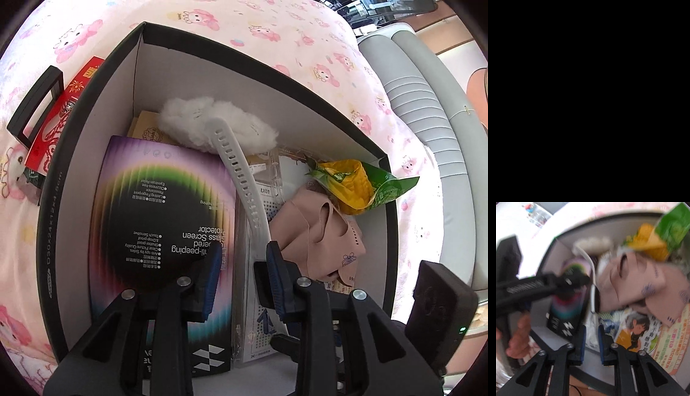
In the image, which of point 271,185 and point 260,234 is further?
point 271,185

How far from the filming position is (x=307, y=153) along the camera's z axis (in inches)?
9.02

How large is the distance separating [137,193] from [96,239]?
0.167 feet

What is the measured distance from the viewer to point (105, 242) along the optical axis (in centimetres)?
11.1

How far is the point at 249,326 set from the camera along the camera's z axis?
0.154 m

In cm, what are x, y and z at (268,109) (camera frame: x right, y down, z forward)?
(2.5, -8.6, 16.1)

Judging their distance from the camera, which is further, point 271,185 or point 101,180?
point 271,185

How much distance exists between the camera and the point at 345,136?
187mm

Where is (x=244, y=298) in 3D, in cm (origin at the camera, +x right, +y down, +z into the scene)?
(0.2, 9.3, 15.9)

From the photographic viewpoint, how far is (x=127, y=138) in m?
0.132

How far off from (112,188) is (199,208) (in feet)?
0.243

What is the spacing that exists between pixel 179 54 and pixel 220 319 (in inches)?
8.55

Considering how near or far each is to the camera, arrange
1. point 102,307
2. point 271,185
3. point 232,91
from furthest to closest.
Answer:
point 271,185, point 232,91, point 102,307

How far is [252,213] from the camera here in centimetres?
12.7

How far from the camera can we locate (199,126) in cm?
14.6

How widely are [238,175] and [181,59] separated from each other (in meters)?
0.104

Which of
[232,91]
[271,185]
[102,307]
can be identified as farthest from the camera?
[271,185]

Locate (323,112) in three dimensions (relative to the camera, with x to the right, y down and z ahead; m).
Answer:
(0.080, -0.086, 0.158)

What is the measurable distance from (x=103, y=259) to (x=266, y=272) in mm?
121

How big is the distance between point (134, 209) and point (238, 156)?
8.9cm

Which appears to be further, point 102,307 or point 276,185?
point 276,185

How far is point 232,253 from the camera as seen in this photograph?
157 millimetres

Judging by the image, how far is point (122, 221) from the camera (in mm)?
121
